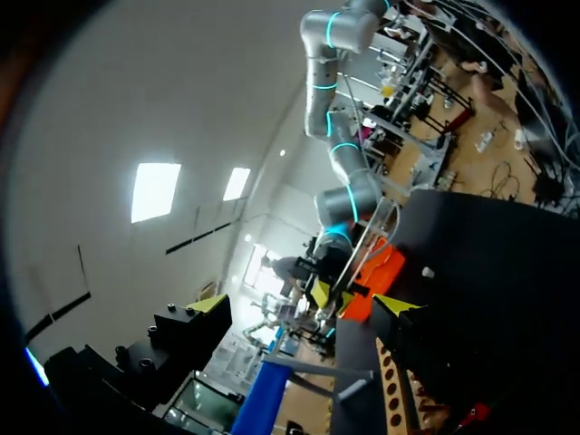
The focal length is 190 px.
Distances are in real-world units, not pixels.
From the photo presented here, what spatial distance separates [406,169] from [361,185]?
10.505 feet

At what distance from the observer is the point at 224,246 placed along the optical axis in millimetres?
3965

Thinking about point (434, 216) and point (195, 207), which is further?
point (195, 207)

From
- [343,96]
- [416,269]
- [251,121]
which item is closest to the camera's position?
[416,269]

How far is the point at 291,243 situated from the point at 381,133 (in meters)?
3.81

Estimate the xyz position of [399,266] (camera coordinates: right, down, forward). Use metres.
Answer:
(0.303, 0.121, 0.523)

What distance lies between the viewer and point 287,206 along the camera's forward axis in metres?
5.35

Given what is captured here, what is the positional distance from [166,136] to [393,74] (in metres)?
4.55

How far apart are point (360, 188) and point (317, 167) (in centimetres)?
491.8

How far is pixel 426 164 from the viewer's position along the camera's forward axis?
198.6 cm

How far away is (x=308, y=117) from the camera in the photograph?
0.62m

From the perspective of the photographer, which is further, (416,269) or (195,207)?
(195,207)

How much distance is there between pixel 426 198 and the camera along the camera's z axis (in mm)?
557

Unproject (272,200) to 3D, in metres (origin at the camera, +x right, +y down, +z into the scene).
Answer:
(-0.774, -0.751, 5.411)

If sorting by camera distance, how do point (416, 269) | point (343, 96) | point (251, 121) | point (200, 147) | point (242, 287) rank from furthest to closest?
point (242, 287)
point (343, 96)
point (251, 121)
point (200, 147)
point (416, 269)

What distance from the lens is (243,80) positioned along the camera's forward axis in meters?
1.87

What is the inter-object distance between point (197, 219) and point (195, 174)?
0.76 metres

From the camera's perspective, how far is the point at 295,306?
2.45 metres

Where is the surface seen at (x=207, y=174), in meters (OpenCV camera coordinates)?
(-1.267, -0.730, 2.384)

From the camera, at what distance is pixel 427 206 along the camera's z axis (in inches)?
20.87

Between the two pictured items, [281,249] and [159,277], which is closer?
[159,277]

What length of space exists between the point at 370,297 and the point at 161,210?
2128 mm

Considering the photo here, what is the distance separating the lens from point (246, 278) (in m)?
5.76
